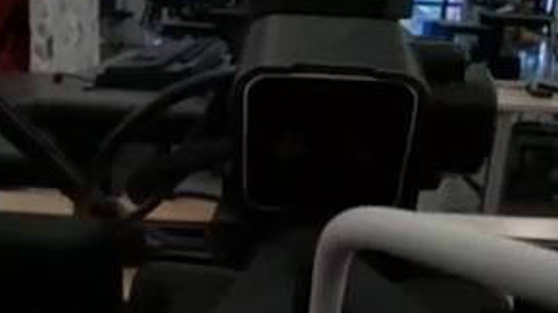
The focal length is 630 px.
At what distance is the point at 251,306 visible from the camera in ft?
0.26

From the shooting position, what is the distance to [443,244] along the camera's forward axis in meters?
0.06

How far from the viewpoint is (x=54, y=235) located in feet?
0.53

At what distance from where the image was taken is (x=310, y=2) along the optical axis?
0.613 ft

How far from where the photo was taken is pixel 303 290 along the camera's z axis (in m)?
0.09

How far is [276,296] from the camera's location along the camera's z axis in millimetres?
83

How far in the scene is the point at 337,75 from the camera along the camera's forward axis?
0.15 metres

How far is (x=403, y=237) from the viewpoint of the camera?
65 millimetres

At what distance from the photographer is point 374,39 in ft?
0.56
